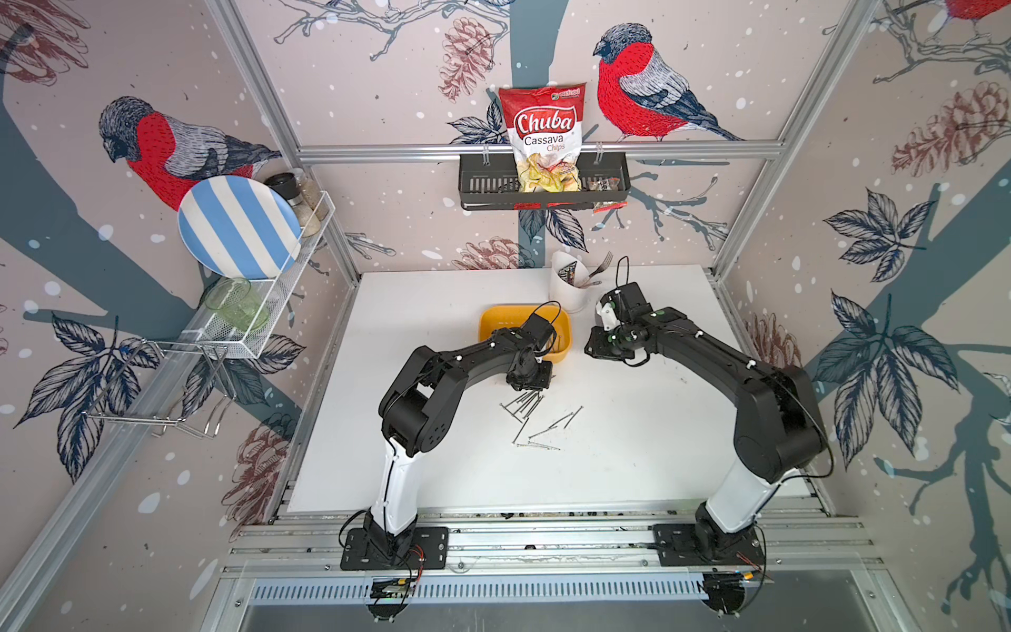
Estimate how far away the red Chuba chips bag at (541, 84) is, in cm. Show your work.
Edge pixels: (497, 88), (585, 81)
Physical size ~ 18.5 cm
Size in pixels = sqrt((585 - 497)**2 + (88 - 81)**2) = 88 px
Focal length ~ 380 px
Distance = focal length * physical size / size in pixels = 380 * 18.5 / 88 = 79.9 cm
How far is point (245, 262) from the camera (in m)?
0.740
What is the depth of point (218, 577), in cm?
72.4
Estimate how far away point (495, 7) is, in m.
0.758
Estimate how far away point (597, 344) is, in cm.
82.5
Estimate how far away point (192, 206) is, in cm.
68.3
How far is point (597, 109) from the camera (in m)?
0.914
